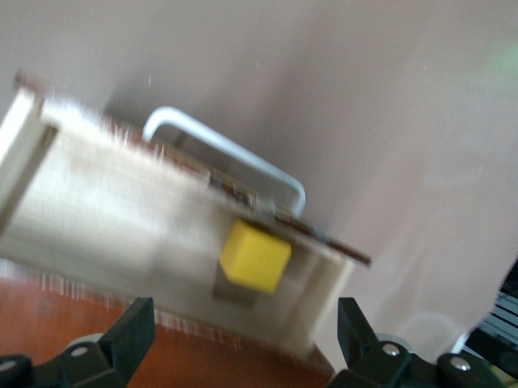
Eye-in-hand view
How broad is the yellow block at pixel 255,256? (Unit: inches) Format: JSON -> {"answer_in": 2.8}
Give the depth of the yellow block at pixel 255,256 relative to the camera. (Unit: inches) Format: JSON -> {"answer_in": 13.2}
